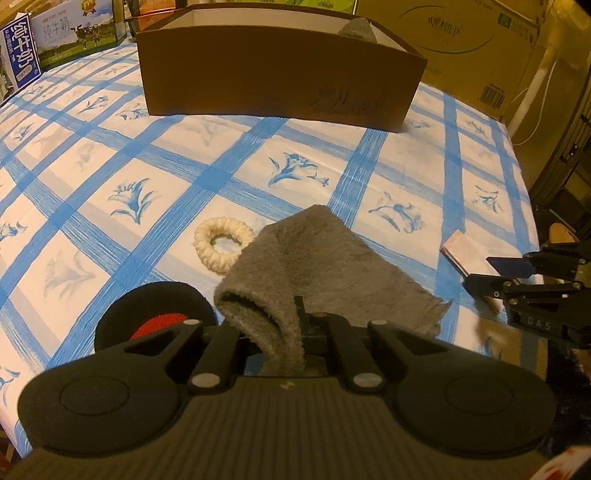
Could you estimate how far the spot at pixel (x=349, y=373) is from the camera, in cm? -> Roughly 6.2 cm.
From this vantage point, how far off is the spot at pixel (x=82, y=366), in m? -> It's 0.053 m away.
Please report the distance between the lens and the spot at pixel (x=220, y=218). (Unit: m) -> Close to 0.206 m.
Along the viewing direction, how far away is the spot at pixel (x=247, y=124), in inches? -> About 12.1 in from the camera.
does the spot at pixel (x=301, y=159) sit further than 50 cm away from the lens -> No
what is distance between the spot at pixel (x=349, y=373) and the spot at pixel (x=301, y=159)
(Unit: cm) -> Around 24.4 cm, point to point.
